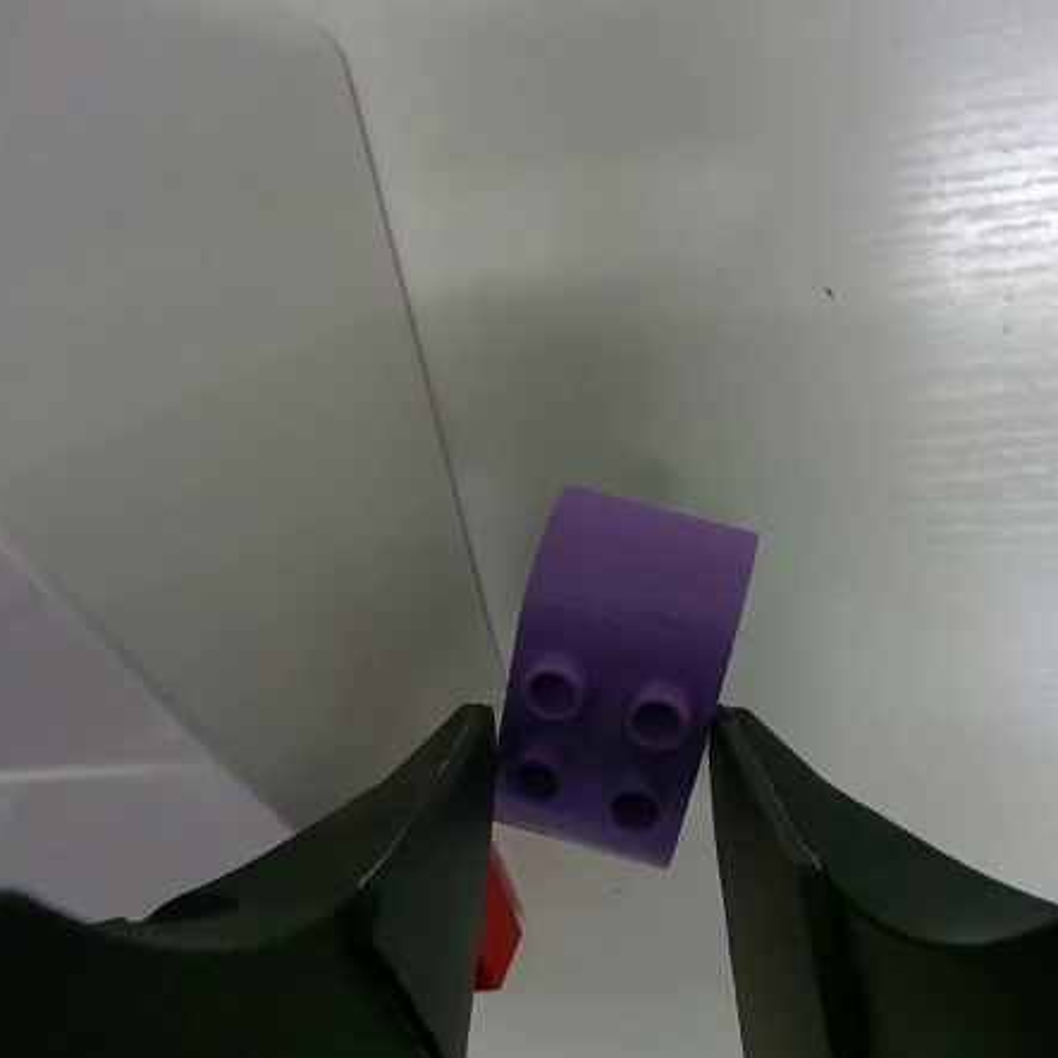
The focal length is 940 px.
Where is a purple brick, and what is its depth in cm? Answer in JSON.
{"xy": [626, 646], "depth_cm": 13.5}
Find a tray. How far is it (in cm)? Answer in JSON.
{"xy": [149, 407], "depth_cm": 10.9}
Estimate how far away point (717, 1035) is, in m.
0.240
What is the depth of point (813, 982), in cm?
7.2
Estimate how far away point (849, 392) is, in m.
0.171
